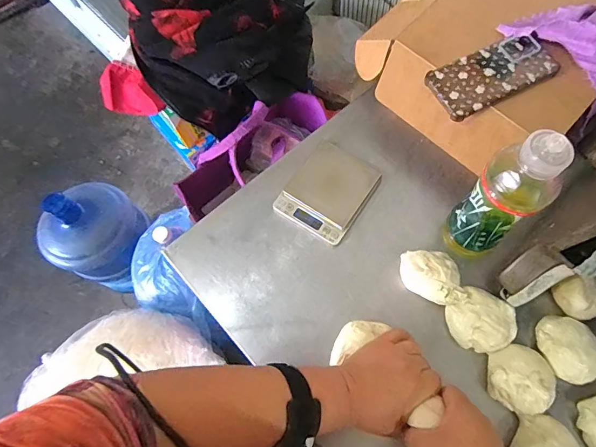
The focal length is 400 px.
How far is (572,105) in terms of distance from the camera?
0.480 metres

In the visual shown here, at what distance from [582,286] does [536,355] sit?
9.7 cm

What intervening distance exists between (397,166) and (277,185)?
17.5 centimetres

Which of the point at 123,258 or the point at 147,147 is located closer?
the point at 123,258

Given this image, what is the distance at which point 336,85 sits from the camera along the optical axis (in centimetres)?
101.2

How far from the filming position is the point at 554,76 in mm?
490

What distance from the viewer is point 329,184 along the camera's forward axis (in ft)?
1.800

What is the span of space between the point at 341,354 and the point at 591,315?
0.303 metres

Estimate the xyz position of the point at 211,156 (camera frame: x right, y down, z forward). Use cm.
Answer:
(-15.2, -12.1, 73.7)

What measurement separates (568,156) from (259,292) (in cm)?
37.3

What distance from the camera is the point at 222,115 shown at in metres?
0.803

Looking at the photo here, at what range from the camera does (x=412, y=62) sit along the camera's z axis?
1.713 feet

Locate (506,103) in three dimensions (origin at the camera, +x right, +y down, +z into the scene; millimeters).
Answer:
(269, -155, 489)

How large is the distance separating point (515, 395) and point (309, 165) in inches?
14.83

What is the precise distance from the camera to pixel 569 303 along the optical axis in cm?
45.8

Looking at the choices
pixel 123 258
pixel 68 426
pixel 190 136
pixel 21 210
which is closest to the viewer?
pixel 68 426

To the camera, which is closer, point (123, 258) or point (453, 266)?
point (453, 266)

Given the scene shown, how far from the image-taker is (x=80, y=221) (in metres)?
1.048

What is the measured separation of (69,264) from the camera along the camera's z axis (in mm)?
1079

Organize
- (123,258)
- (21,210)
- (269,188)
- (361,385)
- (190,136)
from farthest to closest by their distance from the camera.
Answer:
(21,210) > (123,258) > (190,136) > (269,188) > (361,385)

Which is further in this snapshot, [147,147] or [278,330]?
[147,147]

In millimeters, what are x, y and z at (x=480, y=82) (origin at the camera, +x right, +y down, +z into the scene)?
(237, -183, 494)

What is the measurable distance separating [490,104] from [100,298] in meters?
1.333
